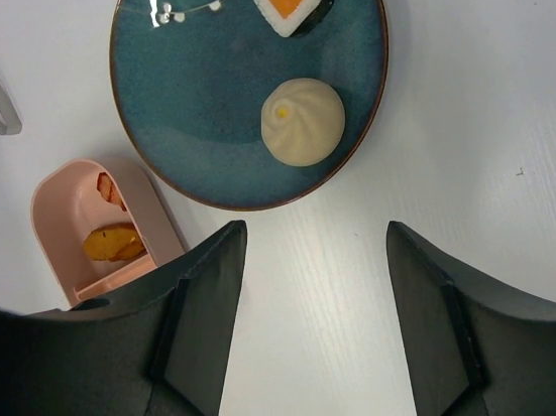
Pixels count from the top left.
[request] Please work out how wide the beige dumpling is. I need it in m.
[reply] around 0.053 meters
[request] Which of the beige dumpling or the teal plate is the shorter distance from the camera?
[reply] the beige dumpling
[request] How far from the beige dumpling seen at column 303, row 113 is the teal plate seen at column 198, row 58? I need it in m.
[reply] around 0.116 meters
